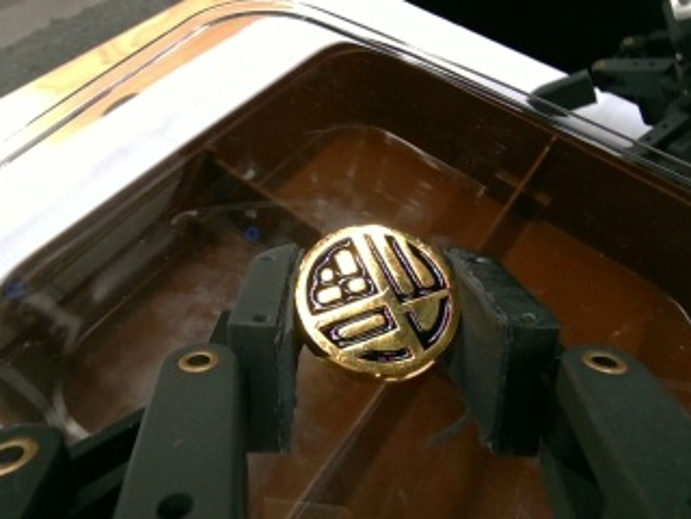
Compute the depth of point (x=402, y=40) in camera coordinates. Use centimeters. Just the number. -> 38.8
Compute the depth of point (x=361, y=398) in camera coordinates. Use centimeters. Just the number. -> 21.5
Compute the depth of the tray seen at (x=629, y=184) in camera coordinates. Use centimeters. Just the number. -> 24.1
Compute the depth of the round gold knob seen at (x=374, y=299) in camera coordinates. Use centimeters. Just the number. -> 9.2
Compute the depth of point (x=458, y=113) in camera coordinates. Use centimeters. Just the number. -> 27.2
